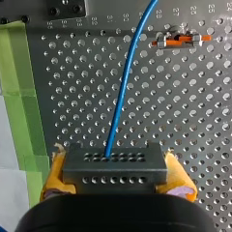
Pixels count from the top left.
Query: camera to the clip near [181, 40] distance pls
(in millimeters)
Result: 208 mm
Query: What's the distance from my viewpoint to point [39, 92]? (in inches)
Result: 16.1 in
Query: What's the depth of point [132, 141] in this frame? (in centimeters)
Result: 41.1 cm
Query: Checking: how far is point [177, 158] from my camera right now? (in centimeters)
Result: 40.4 cm
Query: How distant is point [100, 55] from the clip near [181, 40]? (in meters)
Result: 0.186 m
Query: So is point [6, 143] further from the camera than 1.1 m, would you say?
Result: No
